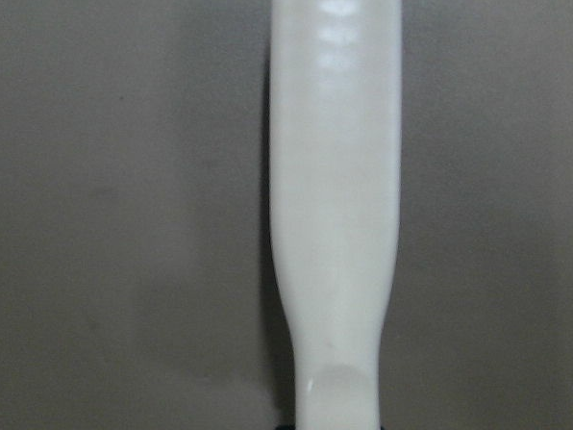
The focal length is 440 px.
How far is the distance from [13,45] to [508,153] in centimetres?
22.1

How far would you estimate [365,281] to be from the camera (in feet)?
0.457

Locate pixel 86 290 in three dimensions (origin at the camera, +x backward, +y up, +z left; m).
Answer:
(-0.193, -0.033, 0.087)

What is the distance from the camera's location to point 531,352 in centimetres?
18.5

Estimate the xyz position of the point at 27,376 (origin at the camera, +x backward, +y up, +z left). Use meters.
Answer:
(-0.193, -0.070, 0.112)

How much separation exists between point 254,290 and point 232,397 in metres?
0.046

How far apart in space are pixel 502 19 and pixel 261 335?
17.0 centimetres

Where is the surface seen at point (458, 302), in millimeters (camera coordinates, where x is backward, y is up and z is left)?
(-187, -37, -72)

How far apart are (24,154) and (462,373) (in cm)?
21.1

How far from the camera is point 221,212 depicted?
19.1 cm

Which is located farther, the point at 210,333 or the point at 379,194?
the point at 210,333

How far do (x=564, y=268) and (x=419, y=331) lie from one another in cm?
6.6

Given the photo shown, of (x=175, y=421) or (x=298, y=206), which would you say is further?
(x=175, y=421)

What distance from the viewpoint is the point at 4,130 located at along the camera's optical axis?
0.196 metres

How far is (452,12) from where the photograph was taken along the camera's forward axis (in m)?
0.190

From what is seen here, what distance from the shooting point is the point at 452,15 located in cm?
19.0

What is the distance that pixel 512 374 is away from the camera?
7.30 inches

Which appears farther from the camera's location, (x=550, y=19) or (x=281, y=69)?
(x=550, y=19)

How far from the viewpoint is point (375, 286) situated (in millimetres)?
140

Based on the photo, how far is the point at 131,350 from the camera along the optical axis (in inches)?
7.54

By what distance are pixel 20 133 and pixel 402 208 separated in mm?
170
